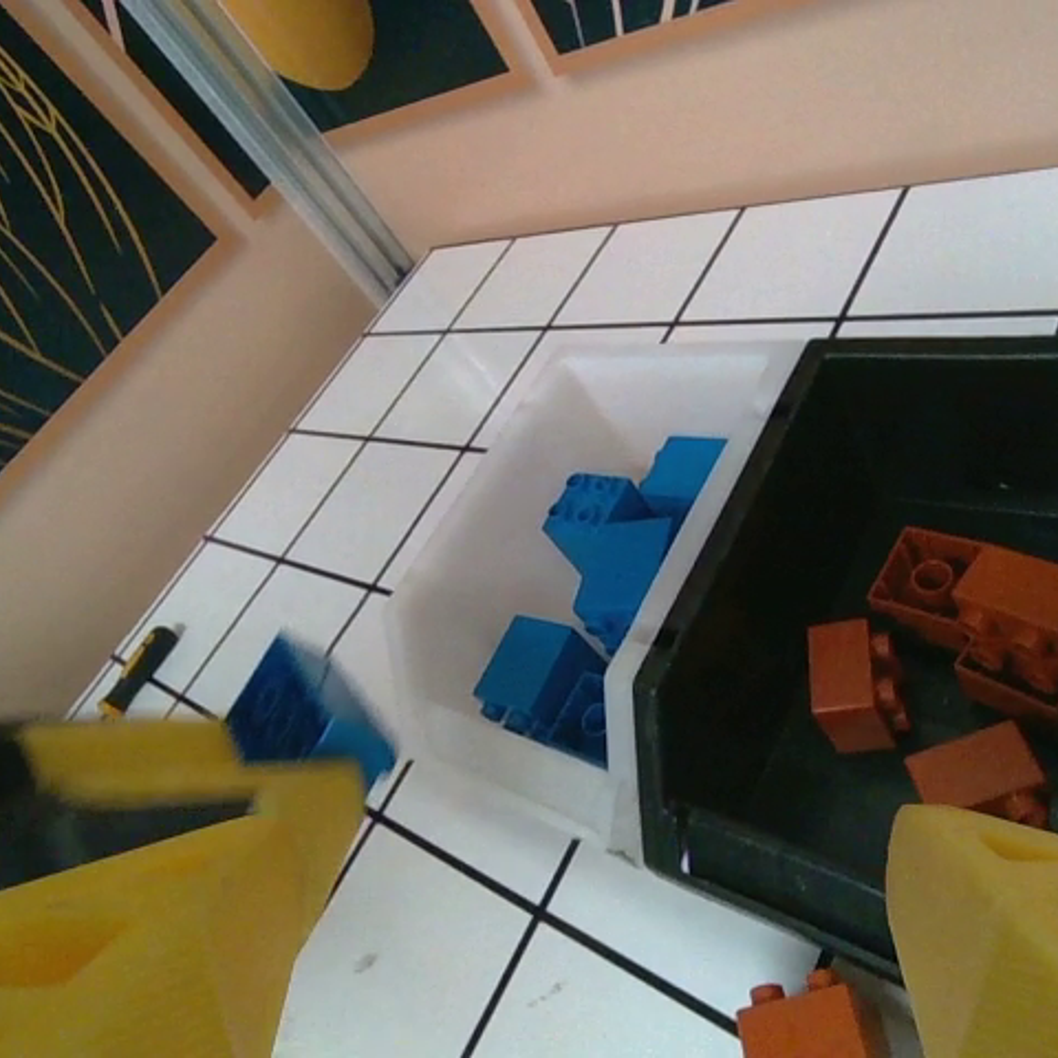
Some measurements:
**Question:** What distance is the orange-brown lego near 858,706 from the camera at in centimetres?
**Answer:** 26.2 cm

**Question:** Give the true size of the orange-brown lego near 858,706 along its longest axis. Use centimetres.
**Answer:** 4.1 cm

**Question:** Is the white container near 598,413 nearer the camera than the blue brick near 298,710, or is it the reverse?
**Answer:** the blue brick

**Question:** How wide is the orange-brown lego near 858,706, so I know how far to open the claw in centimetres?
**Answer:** 2.6 cm

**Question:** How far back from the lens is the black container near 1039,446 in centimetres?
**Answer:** 27.7 cm

